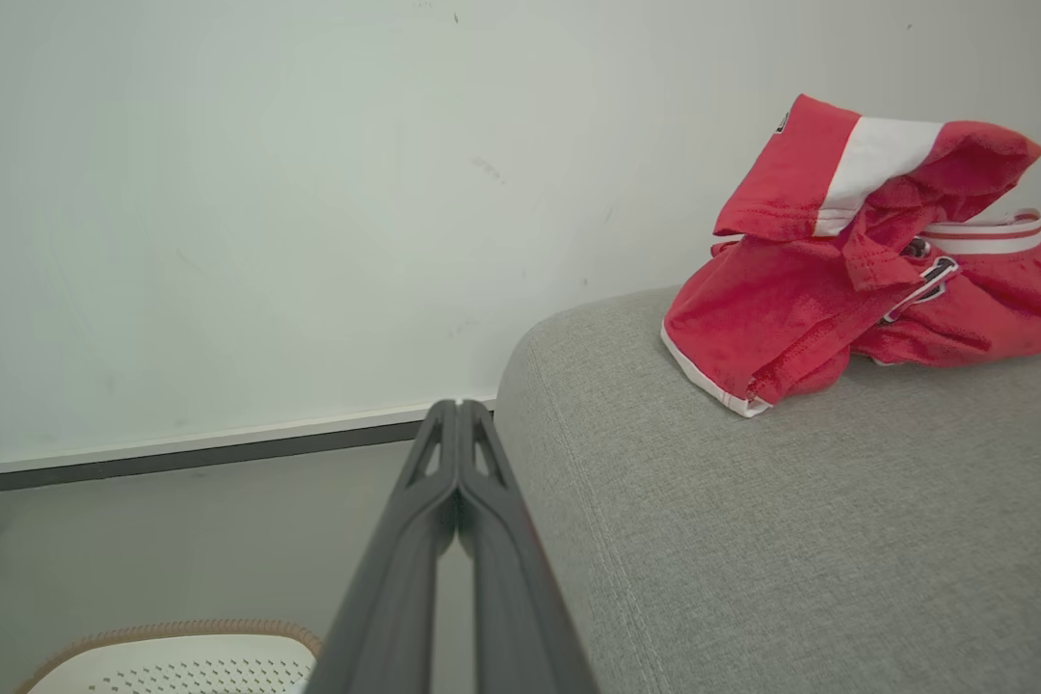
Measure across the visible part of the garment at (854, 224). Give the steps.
Physical size ≈ 14.5 cm
Opposite edges: (828, 104), (886, 363)
Apparent size = √((886 − 828)² + (363 − 104)²) = 265 px
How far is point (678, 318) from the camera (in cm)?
32.1
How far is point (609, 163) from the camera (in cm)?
60.6
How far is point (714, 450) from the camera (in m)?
0.261
